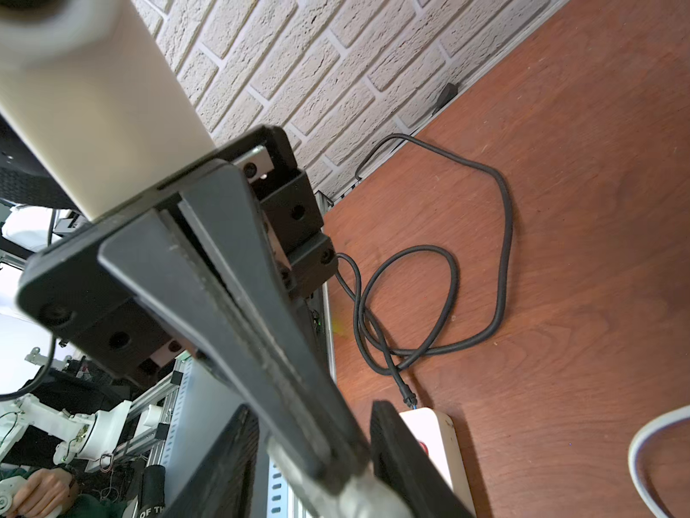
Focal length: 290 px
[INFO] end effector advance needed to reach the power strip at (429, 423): 9.8 centimetres
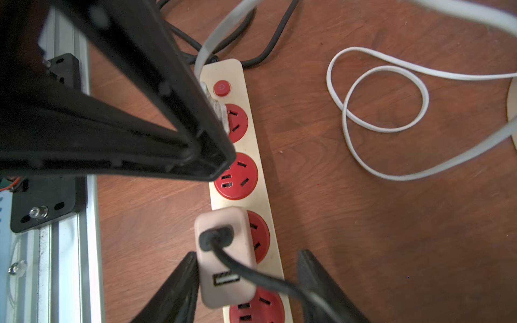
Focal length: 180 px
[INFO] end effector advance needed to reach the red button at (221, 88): 10.9 centimetres
